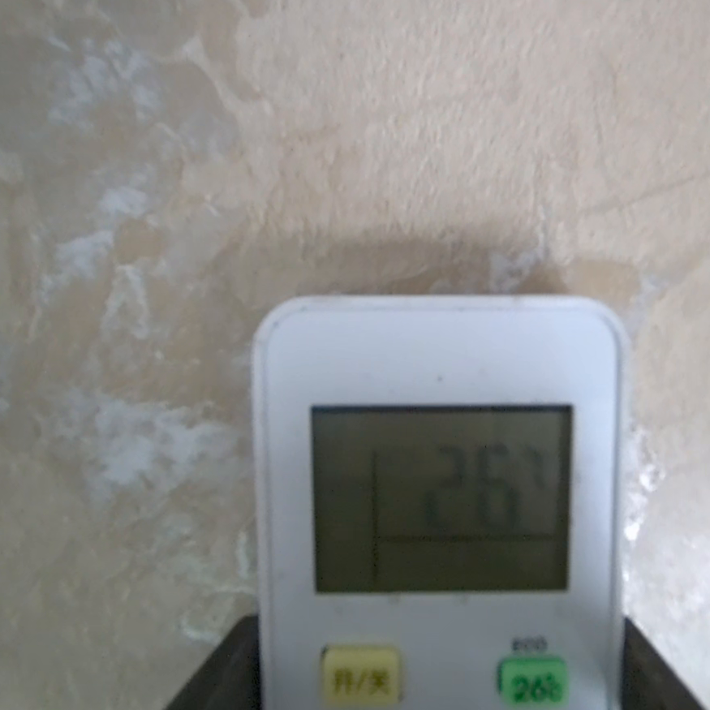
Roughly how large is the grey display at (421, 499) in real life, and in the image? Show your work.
Actual size ≈ 3.7 cm
Opposite edges: (313, 500), (568, 498)
Size in the image = √((568 − 313)² + (500 − 498)²) = 255 px
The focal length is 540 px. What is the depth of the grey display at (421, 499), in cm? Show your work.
Distance from the camera = focal length × actual size ÷ size in the image = 540 × 3.7 ÷ 255 = 7.8 cm
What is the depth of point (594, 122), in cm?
9.2
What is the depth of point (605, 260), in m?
0.094
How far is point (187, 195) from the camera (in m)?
0.092
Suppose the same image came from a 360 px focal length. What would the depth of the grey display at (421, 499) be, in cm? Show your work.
Distance from the camera = focal length × actual size ÷ size in the image = 360 × 3.7 ÷ 255 = 5.2 cm
